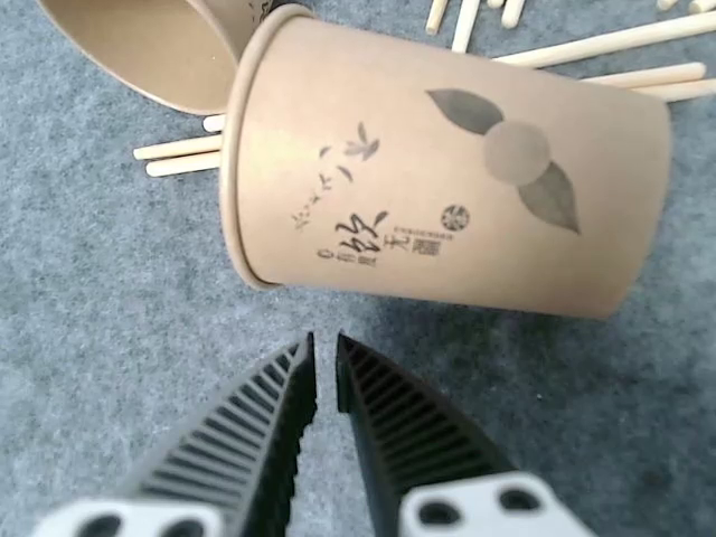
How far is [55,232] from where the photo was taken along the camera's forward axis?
190 mm

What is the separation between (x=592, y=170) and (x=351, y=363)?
64mm

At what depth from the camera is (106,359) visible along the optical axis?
17.0 centimetres

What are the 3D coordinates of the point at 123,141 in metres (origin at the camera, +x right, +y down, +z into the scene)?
(-0.088, -0.049, 0.193)

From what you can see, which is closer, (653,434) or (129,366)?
(653,434)

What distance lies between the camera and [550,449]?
0.428 feet

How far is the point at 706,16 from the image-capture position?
144mm

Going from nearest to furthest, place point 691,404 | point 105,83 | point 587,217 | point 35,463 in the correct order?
1. point 587,217
2. point 691,404
3. point 35,463
4. point 105,83

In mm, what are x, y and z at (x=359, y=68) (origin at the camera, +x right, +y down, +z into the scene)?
(1, -37, 94)

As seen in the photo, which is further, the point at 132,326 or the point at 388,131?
the point at 132,326

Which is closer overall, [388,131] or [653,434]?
[388,131]

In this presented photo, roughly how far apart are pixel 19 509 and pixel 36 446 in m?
0.020

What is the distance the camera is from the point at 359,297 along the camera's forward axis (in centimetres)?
15.3

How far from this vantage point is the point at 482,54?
161 millimetres

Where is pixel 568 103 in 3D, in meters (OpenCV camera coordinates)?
(0.039, -0.031, 0.093)

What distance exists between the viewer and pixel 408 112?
91 mm

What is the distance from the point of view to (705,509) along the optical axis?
0.119 m

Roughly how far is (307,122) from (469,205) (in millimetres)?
33

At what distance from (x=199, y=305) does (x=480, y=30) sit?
12.8cm

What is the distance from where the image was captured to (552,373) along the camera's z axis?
0.443 feet

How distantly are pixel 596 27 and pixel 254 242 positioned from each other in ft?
0.424

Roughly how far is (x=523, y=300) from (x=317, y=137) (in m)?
0.052

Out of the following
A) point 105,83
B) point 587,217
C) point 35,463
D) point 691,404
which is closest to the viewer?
point 587,217
